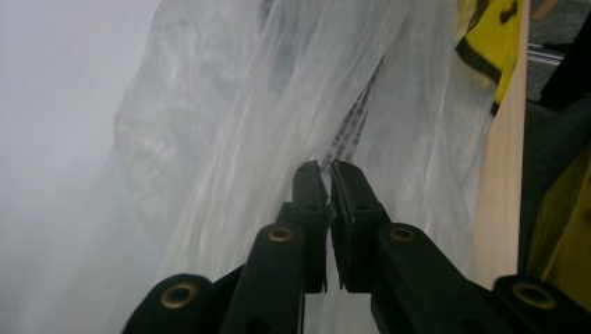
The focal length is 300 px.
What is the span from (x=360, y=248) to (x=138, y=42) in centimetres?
19.8

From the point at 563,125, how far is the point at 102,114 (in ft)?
1.143

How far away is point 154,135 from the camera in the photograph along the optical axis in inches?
6.46

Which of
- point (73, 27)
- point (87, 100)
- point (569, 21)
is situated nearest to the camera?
point (87, 100)

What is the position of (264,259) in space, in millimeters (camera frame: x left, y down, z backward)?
(6, 19, -63)

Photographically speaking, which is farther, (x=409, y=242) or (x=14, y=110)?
(x=14, y=110)

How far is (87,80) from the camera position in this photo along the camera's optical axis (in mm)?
184

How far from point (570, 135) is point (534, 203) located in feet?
0.247

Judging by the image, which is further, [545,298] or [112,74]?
[112,74]

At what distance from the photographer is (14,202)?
0.490ft

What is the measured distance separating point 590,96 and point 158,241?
0.363 meters

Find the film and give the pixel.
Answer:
(230, 125)

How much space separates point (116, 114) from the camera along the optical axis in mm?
172

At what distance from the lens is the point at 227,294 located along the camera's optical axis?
0.205 ft

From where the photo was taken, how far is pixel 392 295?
6.6cm

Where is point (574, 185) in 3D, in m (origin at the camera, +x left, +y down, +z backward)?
(-0.207, 0.014, -0.221)

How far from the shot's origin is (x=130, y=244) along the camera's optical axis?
5.58 inches

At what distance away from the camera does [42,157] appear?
161mm
